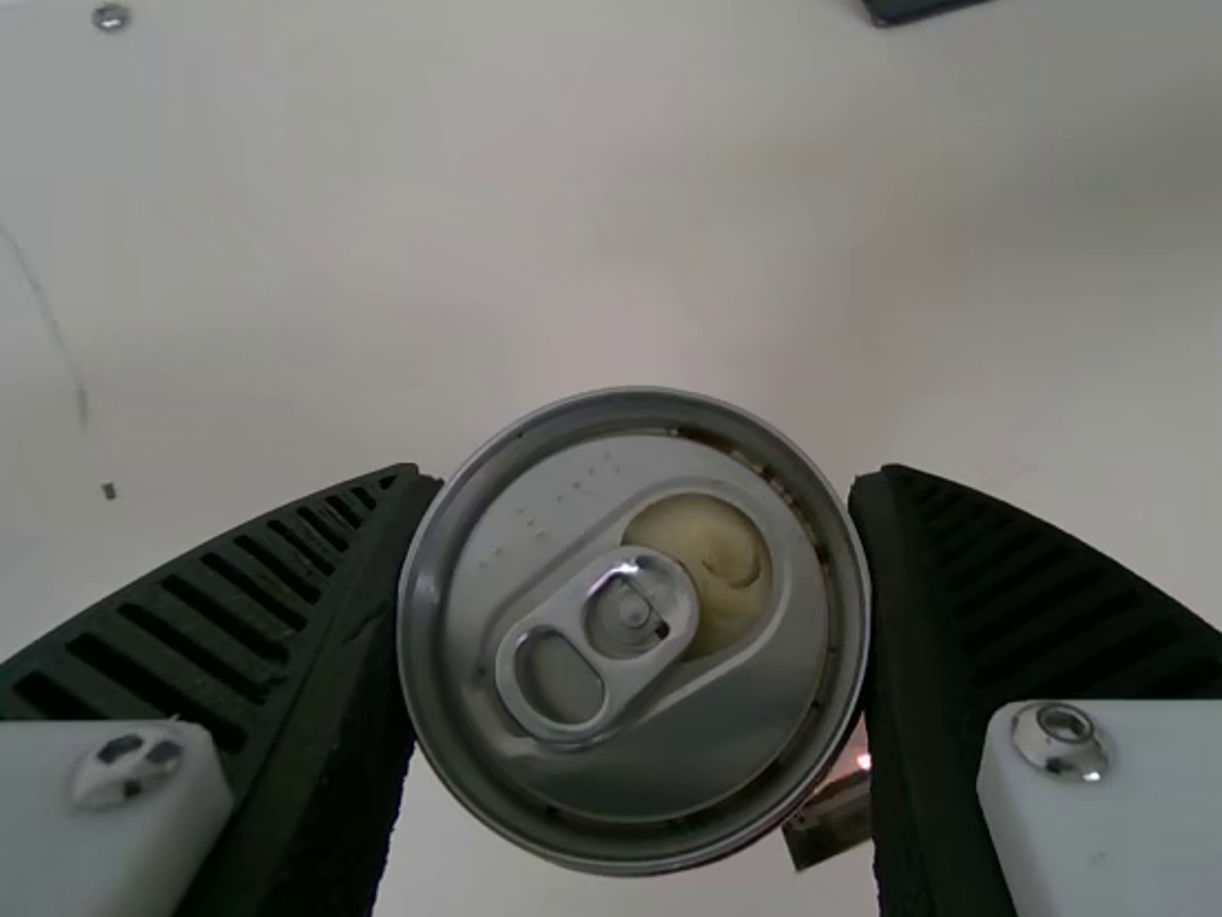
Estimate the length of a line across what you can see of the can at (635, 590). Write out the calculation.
True span ≈ 5.5 cm
Opposite edges: (635, 390), (635, 876)
Apparent span = 876 − 390 = 486 px
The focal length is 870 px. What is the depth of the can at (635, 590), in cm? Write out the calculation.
Depth = focal length × true span ÷ apparent span = 870 × 5.5 ÷ 486 = 9.8 cm
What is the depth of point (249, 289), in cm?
33.6
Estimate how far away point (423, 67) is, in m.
0.368
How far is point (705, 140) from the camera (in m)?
0.368
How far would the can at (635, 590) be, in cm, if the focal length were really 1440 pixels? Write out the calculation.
Depth = focal length × true span ÷ apparent span = 1440 × 5.5 ÷ 486 = 16.3 cm
